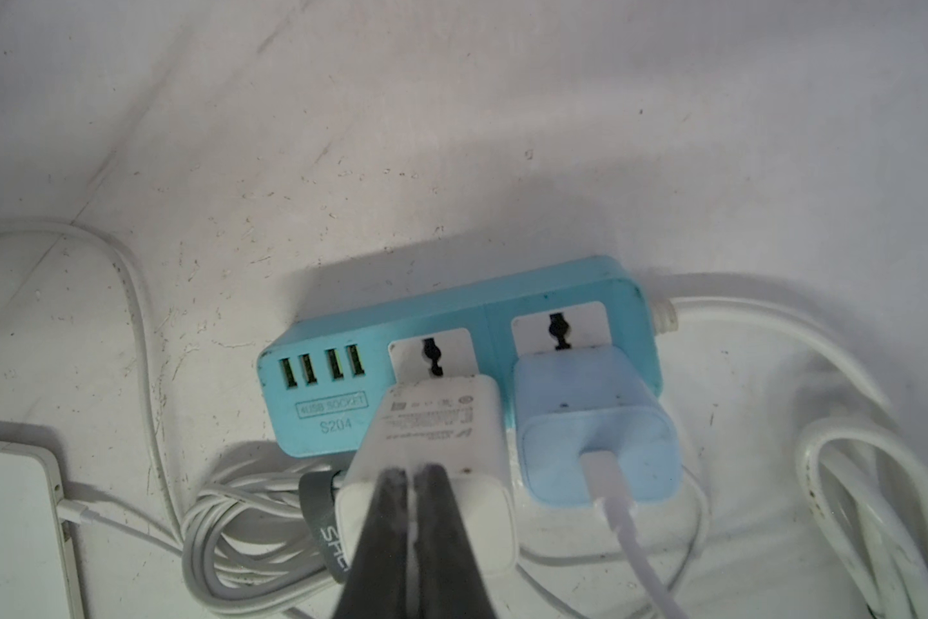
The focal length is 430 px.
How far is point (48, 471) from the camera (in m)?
0.26
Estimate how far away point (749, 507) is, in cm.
18.5
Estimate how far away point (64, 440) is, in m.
0.26
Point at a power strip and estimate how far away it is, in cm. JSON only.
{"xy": [328, 371], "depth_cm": 18.3}
